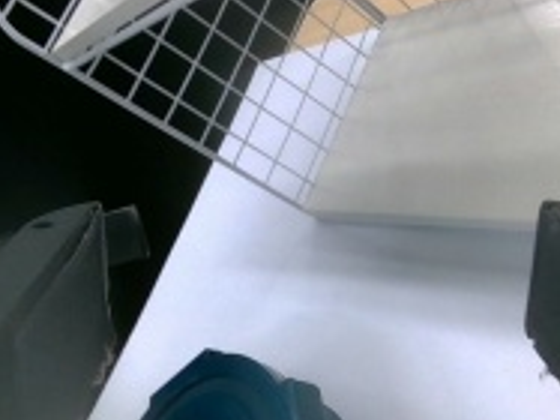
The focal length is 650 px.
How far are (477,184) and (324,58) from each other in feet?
0.736

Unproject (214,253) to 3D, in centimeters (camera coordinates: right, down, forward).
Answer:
(-5.4, 3.5, 52.9)

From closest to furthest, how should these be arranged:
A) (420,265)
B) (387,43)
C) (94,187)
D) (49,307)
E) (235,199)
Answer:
(49,307) → (420,265) → (387,43) → (235,199) → (94,187)

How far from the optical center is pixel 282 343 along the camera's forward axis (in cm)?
40.1

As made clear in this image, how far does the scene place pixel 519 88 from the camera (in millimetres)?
330

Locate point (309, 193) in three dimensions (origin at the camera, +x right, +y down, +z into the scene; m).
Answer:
(0.020, -0.011, 0.438)

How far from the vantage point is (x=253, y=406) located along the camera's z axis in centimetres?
28.4

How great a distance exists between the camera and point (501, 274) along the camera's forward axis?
0.301 metres

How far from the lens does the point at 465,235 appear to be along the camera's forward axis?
1.081ft

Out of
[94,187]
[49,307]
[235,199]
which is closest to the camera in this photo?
[49,307]

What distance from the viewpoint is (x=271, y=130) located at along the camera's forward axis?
0.533m

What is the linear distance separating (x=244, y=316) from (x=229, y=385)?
5.72 inches

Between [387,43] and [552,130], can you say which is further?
[387,43]

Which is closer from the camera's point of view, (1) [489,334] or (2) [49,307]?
(2) [49,307]

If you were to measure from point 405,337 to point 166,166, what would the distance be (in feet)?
3.741

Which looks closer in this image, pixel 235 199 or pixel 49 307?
pixel 49 307

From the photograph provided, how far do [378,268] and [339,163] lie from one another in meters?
0.086

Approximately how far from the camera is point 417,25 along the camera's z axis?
430mm

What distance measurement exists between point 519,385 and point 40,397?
0.238m

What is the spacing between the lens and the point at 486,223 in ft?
1.019

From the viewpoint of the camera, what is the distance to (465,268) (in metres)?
0.320

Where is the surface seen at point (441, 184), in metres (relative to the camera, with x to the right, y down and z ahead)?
(0.084, -0.013, 0.342)

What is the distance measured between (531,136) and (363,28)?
0.240 metres
